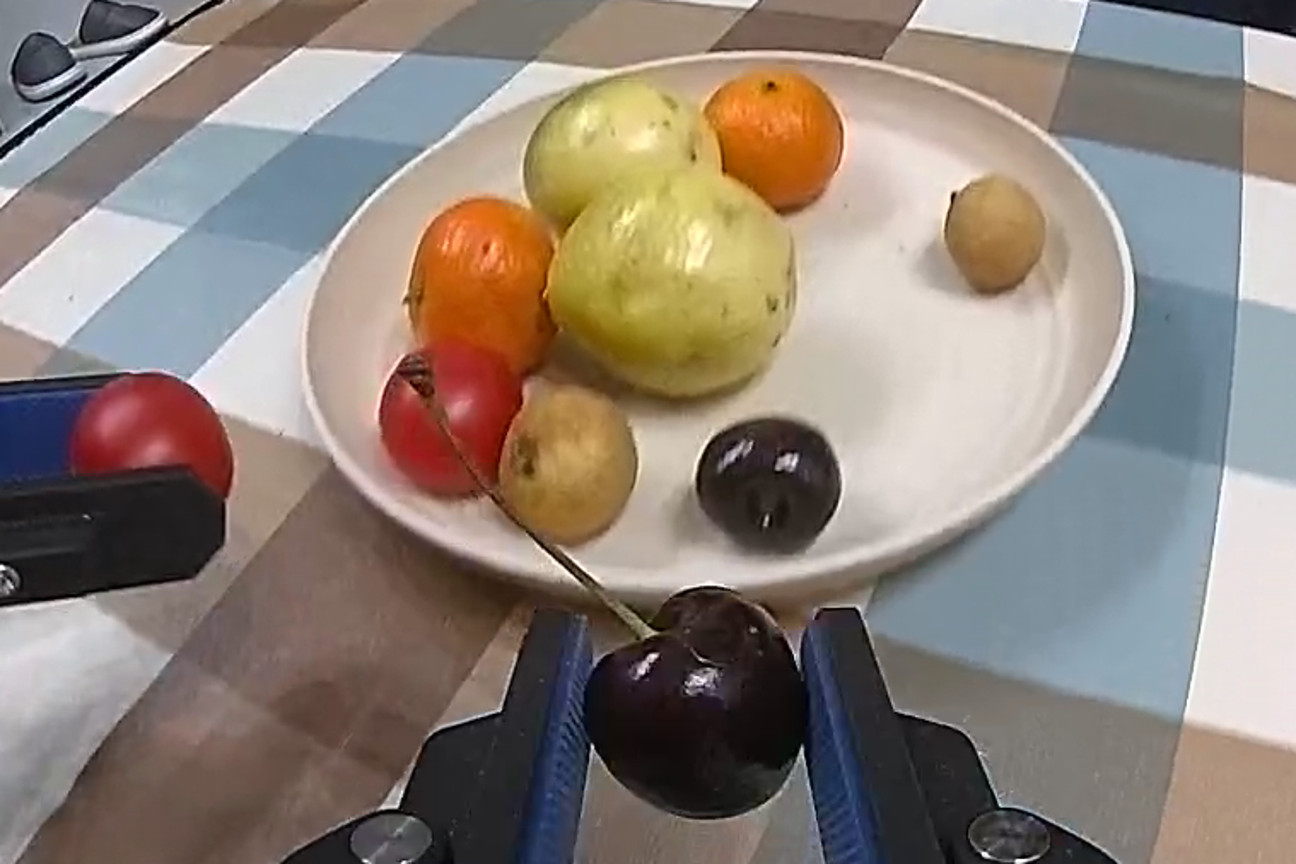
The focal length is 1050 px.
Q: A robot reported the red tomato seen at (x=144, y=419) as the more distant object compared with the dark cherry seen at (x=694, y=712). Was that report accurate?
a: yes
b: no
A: a
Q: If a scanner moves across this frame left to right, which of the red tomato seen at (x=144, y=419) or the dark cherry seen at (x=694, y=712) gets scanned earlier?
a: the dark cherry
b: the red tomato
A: b
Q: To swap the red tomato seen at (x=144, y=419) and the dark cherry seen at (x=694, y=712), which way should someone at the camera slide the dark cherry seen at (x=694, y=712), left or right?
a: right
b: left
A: b
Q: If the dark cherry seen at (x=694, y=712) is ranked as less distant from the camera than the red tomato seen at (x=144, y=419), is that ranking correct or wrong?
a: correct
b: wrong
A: a
